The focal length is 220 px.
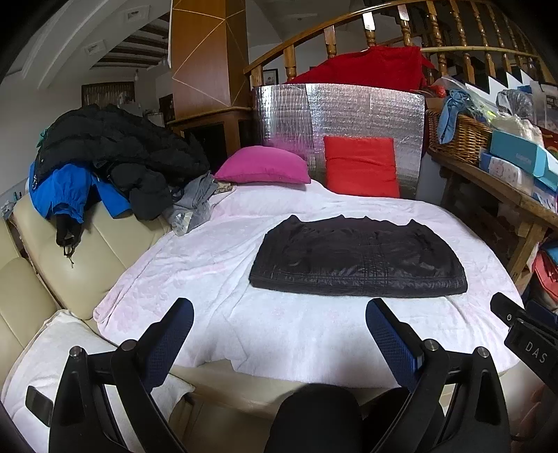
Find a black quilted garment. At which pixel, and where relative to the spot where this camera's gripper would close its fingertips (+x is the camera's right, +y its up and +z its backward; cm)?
[359, 259], offset (16.5, -0.7, -28.1)

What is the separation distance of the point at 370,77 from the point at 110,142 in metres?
1.224

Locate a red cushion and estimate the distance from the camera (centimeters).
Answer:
(360,167), 97.8 centimeters

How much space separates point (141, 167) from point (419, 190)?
1407mm

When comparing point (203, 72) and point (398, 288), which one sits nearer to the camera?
point (398, 288)

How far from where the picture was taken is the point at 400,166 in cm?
102.9

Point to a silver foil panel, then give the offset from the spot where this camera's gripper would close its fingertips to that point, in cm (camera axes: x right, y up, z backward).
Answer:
(349, 115), offset (39.1, 71.5, -85.0)

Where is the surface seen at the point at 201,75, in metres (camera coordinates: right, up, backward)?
(-0.400, 0.864, -0.824)

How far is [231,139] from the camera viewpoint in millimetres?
1015

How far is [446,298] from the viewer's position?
35.1cm

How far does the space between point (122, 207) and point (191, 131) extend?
2.171 ft

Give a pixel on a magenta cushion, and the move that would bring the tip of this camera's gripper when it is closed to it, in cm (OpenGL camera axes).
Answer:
(264, 165), offset (-5.2, 33.2, -69.3)

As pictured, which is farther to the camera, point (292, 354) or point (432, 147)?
point (432, 147)

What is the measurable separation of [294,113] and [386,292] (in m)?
1.056

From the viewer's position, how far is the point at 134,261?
1.902 ft

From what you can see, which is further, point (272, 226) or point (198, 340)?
point (272, 226)

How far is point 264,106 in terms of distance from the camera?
105.2 cm

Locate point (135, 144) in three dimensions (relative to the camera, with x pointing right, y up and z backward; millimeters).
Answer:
(-457, 304, -526)

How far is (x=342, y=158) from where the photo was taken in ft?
3.348

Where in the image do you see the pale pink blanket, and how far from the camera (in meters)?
(216, 265), 0.534 meters

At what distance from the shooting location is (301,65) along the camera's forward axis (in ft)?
9.548

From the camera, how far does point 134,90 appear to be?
9.505 ft
